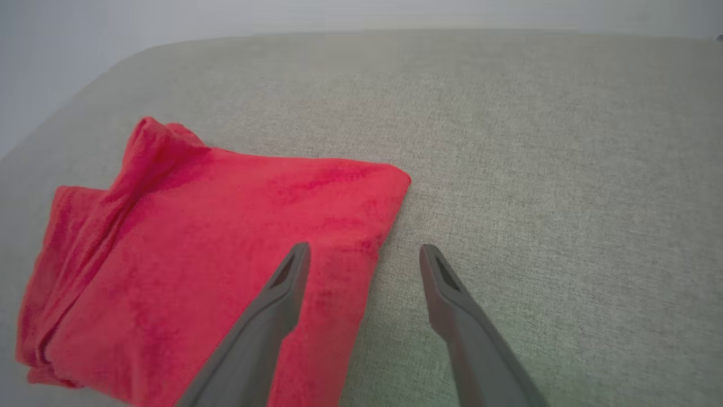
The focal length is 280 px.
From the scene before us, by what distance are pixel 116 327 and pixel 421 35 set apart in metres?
0.369

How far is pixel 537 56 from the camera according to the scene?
0.252m

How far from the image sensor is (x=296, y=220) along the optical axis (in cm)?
16.0

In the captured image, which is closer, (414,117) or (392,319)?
(392,319)

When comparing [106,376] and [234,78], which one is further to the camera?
[234,78]

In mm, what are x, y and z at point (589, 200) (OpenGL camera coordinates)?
(132, 2, -155)

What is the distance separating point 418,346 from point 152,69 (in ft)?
1.767

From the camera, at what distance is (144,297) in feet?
0.483

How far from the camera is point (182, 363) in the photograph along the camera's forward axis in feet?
0.430

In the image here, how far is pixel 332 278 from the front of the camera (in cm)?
13.6

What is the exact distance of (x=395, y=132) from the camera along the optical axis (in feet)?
0.696

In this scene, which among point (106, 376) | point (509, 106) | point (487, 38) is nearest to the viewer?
point (106, 376)

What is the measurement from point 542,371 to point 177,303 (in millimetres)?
181

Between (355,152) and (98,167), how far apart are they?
281 millimetres

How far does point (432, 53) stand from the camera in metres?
0.280

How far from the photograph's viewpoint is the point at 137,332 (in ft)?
0.451

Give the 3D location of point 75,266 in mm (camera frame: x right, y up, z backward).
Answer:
(-172, -37, -161)

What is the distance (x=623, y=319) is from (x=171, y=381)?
214 millimetres

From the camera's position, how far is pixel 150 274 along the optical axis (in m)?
0.154

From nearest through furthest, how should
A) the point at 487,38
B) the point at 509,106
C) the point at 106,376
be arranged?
the point at 106,376, the point at 509,106, the point at 487,38

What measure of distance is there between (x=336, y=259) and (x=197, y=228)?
90 mm

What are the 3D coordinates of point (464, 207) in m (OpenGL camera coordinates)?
(0.062, -0.002, -0.166)

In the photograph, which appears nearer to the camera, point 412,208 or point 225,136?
point 412,208
